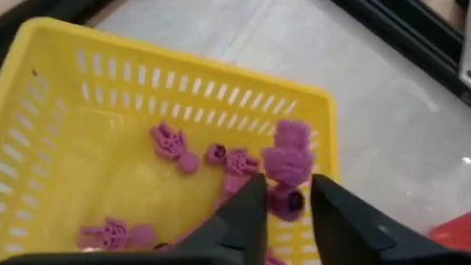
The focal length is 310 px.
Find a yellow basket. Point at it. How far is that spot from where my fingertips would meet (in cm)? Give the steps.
Where the fingertips would meet: pixel (289, 189), depth ≈ 11.0 cm
Yellow basket: pixel (62, 167), depth ≈ 16.6 cm
Ahead = object depth - fingertip depth = 16.6 - 11.0 = 5.6 cm
Right of the fingertips ≈ -11.7 cm
Down from the fingertips ≈ -0.2 cm
Distance = sqrt(ahead^2 + right^2 + down^2) = sqrt(5.6^2 + (-11.7)^2 + (-0.2)^2) = 13.0 cm
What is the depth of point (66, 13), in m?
0.19
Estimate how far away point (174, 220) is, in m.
0.18
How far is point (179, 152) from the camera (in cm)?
18.7
